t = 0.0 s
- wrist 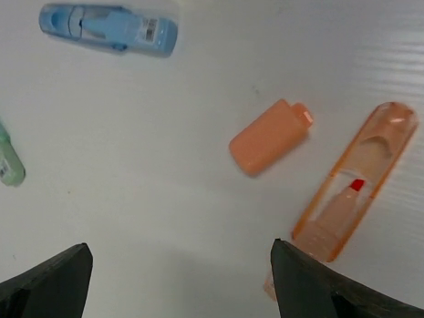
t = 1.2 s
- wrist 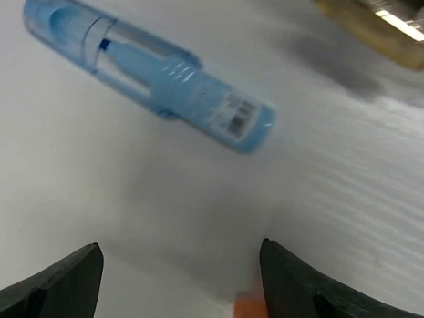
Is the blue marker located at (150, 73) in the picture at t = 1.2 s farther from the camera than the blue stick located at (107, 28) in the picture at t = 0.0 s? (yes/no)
no
